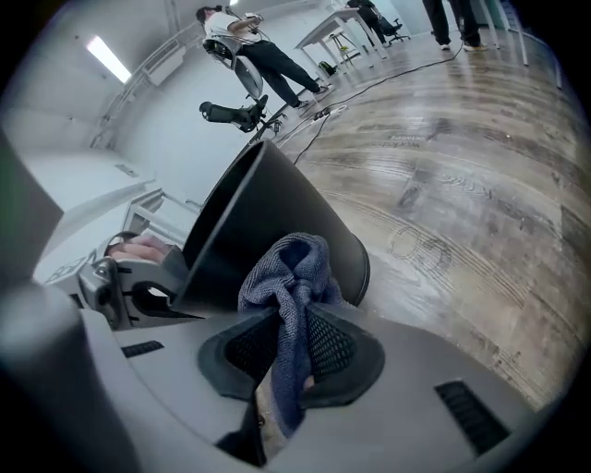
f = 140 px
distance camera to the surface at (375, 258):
24.0 centimeters
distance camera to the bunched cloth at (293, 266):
10.9 centimeters
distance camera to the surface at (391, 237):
23.3 centimeters
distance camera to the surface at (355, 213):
31.1 centimeters
